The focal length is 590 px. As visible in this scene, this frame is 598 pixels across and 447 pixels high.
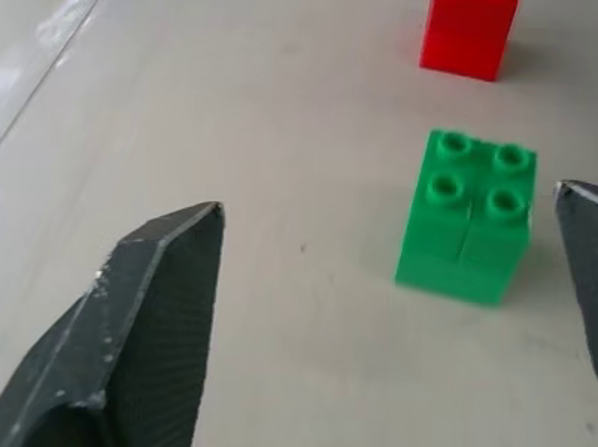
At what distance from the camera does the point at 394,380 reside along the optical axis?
0.165m

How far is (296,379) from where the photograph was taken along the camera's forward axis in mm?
167

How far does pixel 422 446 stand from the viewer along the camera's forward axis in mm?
154

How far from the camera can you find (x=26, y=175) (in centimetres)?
21.6

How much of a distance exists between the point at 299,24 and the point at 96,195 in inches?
4.51

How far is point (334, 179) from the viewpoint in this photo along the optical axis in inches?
8.08

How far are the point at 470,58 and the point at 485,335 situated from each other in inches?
4.43

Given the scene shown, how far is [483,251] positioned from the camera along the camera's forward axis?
15.6 centimetres

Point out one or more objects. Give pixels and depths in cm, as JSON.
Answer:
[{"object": "red cube", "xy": [473, 12], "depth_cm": 20.9}, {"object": "green cube", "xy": [470, 215], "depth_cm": 15.1}]

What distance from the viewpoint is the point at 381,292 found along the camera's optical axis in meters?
0.180

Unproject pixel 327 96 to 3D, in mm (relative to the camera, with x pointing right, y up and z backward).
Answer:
(11, 50, -228)

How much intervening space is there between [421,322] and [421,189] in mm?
42

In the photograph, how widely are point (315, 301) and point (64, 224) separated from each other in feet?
0.294

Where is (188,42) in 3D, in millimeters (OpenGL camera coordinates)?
(-47, 78, -253)

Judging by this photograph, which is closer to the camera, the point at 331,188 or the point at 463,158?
the point at 463,158

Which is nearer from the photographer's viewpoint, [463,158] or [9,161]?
[463,158]

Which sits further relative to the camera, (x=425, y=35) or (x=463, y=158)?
(x=425, y=35)

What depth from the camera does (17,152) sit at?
0.731 ft
